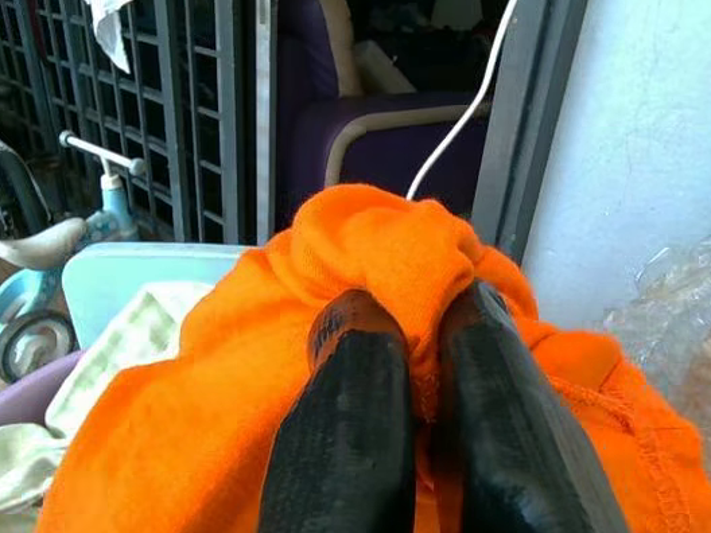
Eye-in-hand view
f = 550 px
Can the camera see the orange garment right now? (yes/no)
Yes
